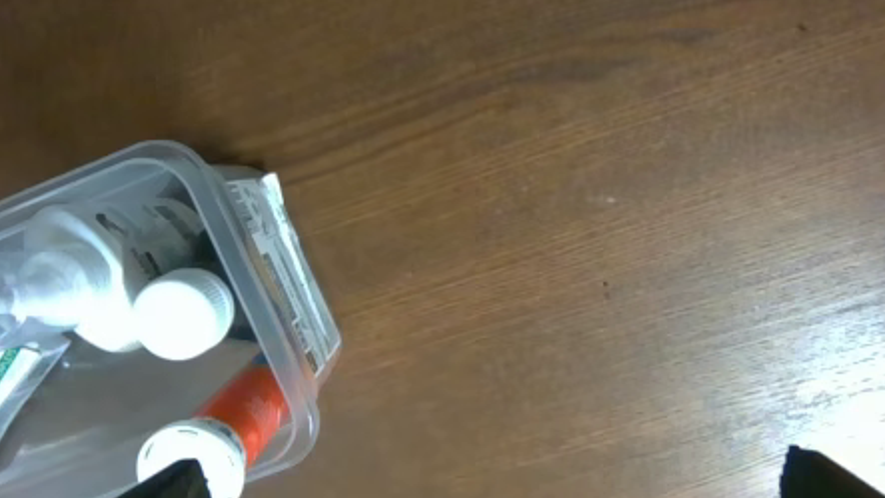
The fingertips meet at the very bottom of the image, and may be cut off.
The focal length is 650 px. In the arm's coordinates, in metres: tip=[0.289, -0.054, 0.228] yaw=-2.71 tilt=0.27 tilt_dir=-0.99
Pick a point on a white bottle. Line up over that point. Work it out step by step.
White bottle: at (24, 297)
Spot straight below the gripper: (491, 252)
Gap right in the image ≈ -0.155 m
Gap up in the image ≈ 0.001 m
Image right, in the arm's axes = (cos(yaw), sin(yaw)) = (cos(-2.71), sin(-2.71)) = (-0.908, -0.418)
Image up, in the arm's axes = (-sin(yaw), cos(yaw)) = (0.418, -0.908)
Move = gap right · image right + gap up · image up = -0.155 · (-0.908, -0.418) + 0.001 · (0.418, -0.908) = (0.141, 0.064) m
New position = tip + move = (0.289, -0.054) + (0.141, 0.064) = (0.430, 0.010) m
Length of the move = √(0.141² + 0.064²) = 0.155 m
Lined up before moving (within 0.02 m)? 0.155 ≥ 0.02, so no
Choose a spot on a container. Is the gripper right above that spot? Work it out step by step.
Container: at (108, 397)
Spot straight below the gripper: (491, 252)
Gap right in the image ≈ -0.211 m
Gap up in the image ≈ -0.085 m
Image right, in the arm's axes = (cos(yaw), sin(yaw)) = (cos(-2.71), sin(-2.71)) = (-0.908, -0.418)
Image up, in the arm's axes = (-sin(yaw), cos(yaw)) = (0.418, -0.908)
Move = gap right · image right + gap up · image up = -0.211 · (-0.908, -0.418) + (-0.085) · (0.418, -0.908) = (0.156, 0.165) m
New position = tip + move = (0.289, -0.054) + (0.156, 0.165) = (0.445, 0.111) m
Length of the move = √(0.156² + 0.165²) = 0.227 m
Lined up (within 0.02 m)? 0.227 ≥ 0.02, so no
